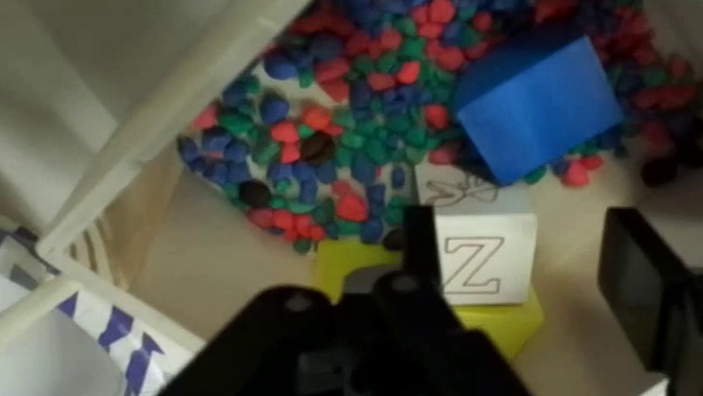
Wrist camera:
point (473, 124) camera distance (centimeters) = 17.3
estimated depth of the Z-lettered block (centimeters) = 18.3
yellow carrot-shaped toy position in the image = not visible
